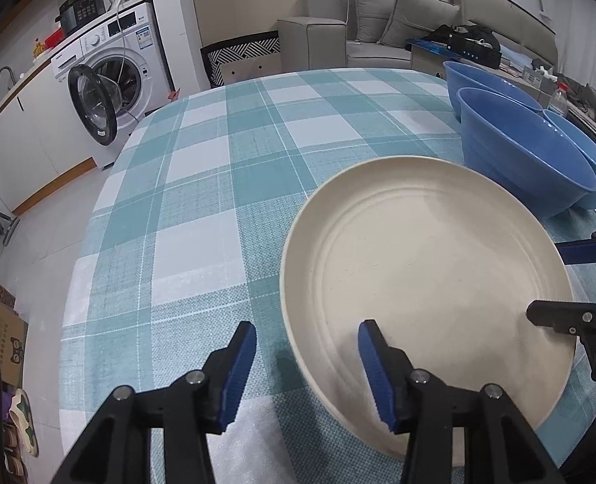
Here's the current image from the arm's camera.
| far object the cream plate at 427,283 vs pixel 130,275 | pixel 130,275 |
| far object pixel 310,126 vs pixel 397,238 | pixel 310,126 |
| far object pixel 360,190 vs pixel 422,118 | pixel 422,118 |
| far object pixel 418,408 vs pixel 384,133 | pixel 384,133 |
